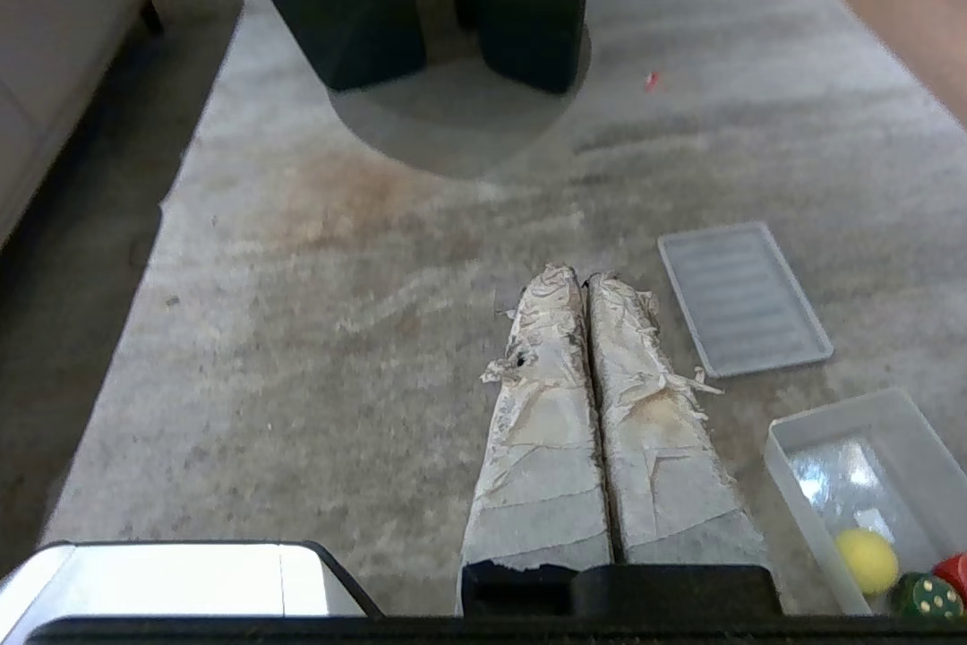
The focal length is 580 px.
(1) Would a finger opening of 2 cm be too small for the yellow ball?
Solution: Yep.
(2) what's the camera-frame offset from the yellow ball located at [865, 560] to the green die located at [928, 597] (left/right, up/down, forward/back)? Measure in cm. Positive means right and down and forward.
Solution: (+5.4, +3.0, -2.1)
